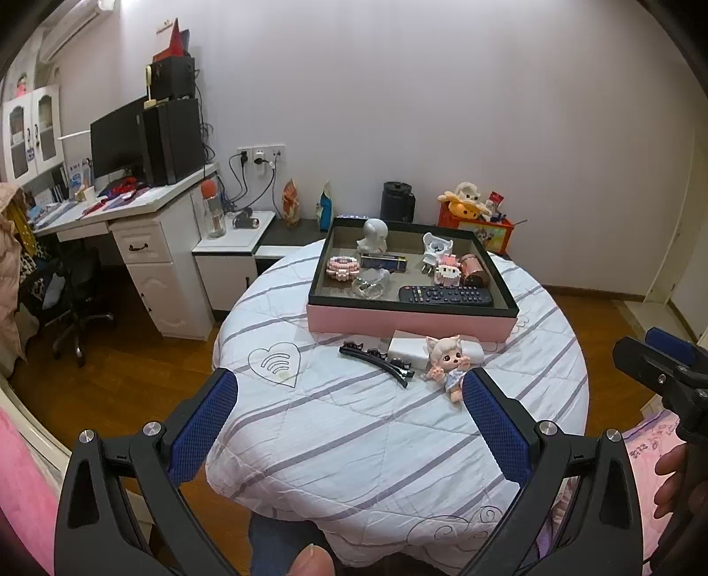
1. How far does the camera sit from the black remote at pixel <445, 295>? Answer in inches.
15.6 in.
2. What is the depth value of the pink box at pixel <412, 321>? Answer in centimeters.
33.5 cm.
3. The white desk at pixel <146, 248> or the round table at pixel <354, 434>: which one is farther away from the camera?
The white desk.
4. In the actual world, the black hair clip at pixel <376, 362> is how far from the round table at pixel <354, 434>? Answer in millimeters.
94 mm.
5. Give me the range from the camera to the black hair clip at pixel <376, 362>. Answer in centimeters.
31.5 cm.
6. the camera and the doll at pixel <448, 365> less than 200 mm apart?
No.
